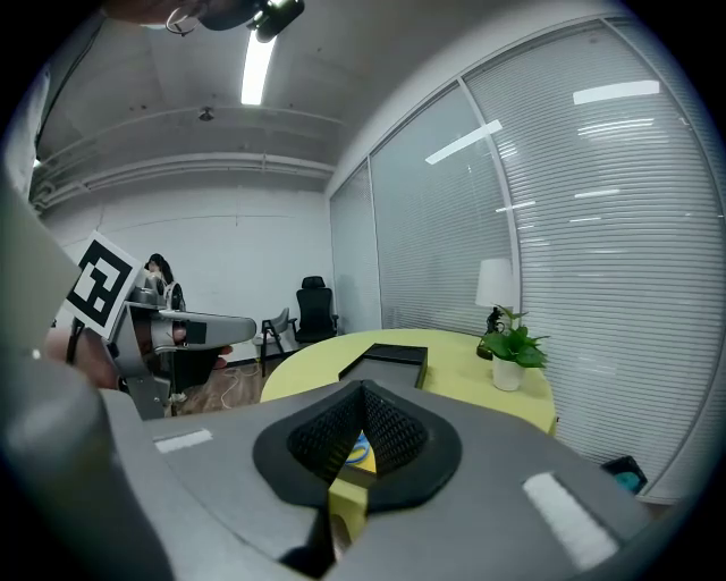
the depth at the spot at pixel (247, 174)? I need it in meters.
about 2.032 m

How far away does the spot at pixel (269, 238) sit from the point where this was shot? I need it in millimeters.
about 2270 mm

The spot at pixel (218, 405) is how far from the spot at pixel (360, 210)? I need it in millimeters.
about 2480 mm

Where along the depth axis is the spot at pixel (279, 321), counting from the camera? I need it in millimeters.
about 2083 mm

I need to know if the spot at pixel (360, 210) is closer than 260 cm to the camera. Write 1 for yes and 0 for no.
1

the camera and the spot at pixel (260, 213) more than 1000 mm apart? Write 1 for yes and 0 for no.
1

